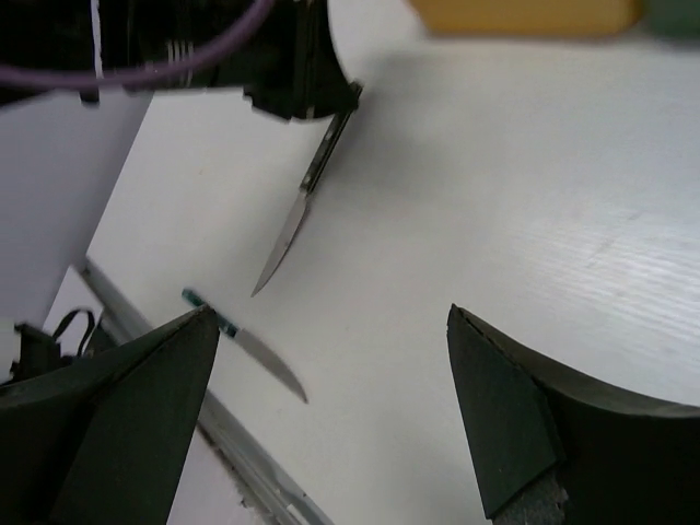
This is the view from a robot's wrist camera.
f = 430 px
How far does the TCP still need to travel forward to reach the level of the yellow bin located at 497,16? 273 millimetres
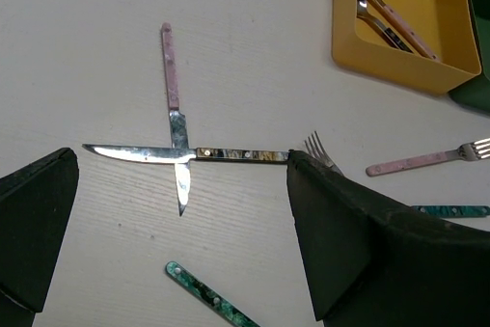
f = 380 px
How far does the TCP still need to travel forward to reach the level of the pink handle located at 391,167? 161 millimetres
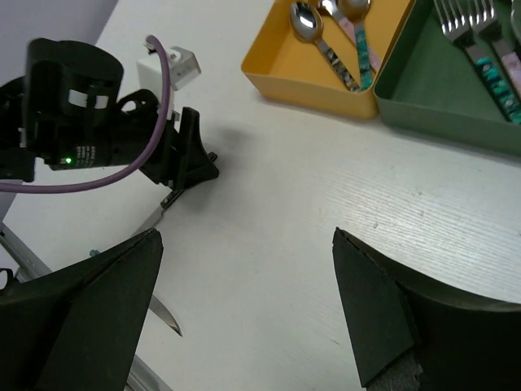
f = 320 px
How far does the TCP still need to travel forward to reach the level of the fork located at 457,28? 292 millimetres
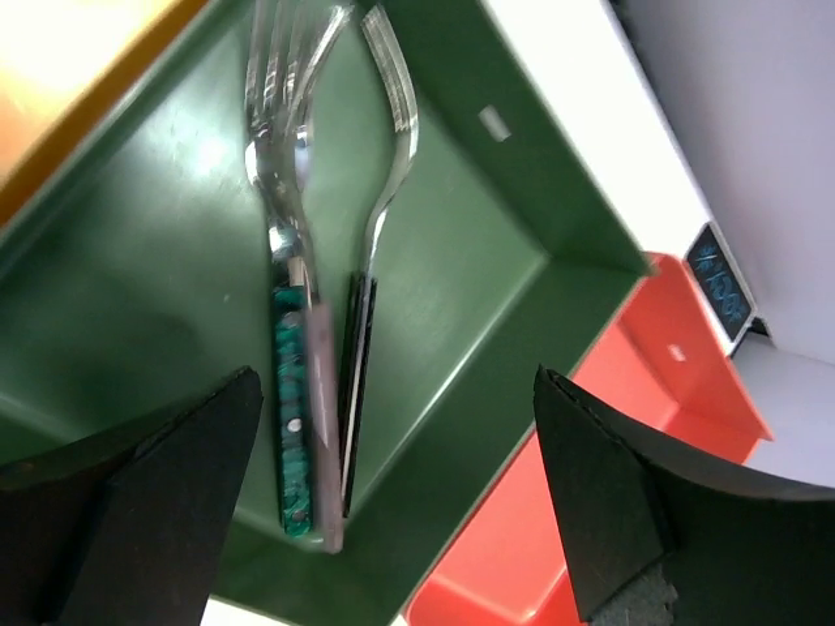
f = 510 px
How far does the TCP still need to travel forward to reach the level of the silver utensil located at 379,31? 122 millimetres
